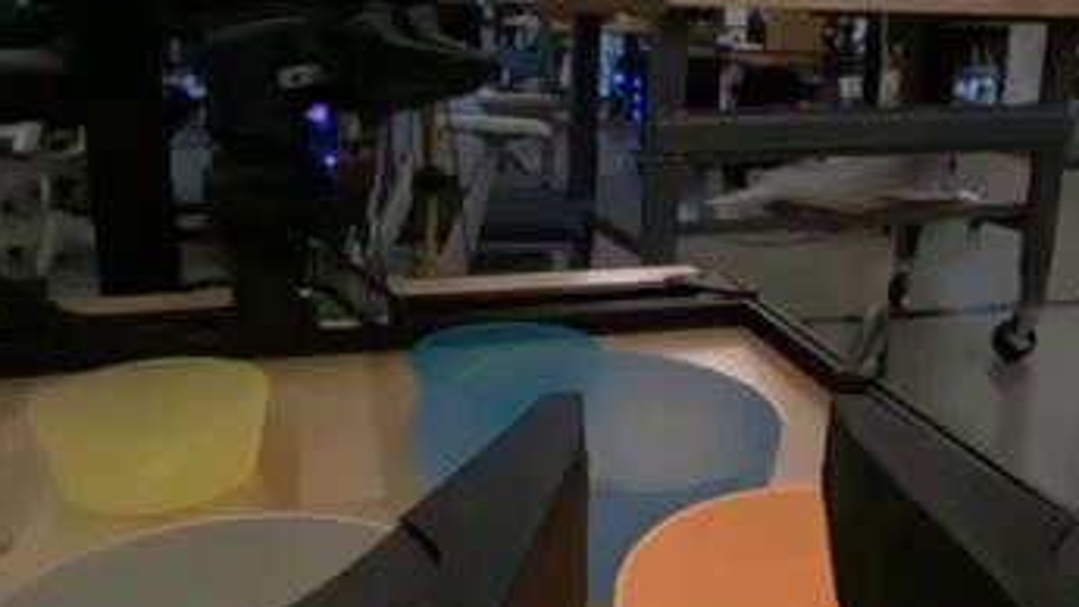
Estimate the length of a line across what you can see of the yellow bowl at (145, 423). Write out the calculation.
Physical size ≈ 11.3 cm
Edges: (46, 454), (262, 418)
Apparent size = √((262 - 46)² + (454 - 418)²) = 219 px
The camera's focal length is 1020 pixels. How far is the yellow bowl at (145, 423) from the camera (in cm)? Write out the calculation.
Depth = focal length · physical size / apparent size = 1020 · 11.3 / 219 = 52.6 cm
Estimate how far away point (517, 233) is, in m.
2.469
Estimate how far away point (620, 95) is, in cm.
298.6
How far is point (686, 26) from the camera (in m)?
2.509
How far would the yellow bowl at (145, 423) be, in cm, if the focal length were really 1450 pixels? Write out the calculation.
Depth = focal length · physical size / apparent size = 1450 · 11.3 / 219 = 74.8 cm
